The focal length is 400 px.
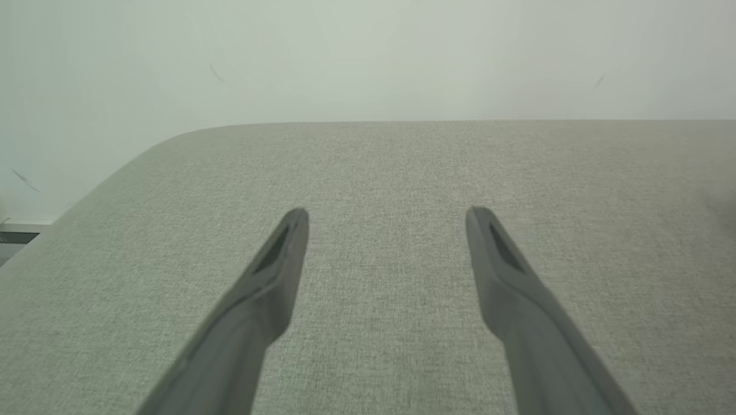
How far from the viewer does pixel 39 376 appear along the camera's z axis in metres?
0.213

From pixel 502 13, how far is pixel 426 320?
0.496 m

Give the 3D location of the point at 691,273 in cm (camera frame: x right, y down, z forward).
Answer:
(19.2, 3.9, 21.9)

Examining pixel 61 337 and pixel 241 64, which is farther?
pixel 241 64

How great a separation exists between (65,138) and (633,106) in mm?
975

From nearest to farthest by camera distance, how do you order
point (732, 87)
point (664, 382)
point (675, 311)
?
point (664, 382)
point (675, 311)
point (732, 87)

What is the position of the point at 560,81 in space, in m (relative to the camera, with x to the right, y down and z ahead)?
(0.293, -0.193, 0.582)

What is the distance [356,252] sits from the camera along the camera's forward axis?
259 millimetres

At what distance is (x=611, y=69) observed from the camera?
56.6cm

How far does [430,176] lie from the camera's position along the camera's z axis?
0.328 m

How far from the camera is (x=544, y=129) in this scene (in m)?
0.404

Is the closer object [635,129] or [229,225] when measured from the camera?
[229,225]

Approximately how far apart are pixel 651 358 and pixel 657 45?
55.1 cm

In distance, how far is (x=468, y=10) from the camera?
54.4 cm

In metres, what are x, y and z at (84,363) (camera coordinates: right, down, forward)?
(-0.157, 0.087, 0.217)

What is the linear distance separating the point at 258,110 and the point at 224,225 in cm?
39.4

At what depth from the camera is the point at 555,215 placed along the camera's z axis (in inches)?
10.63

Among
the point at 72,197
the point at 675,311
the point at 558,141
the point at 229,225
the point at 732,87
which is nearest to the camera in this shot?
the point at 675,311

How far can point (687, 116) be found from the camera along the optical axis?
1.929 ft

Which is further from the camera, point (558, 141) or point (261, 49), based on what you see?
point (261, 49)

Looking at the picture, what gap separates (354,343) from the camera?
0.208 m

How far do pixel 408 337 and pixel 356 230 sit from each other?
93 millimetres
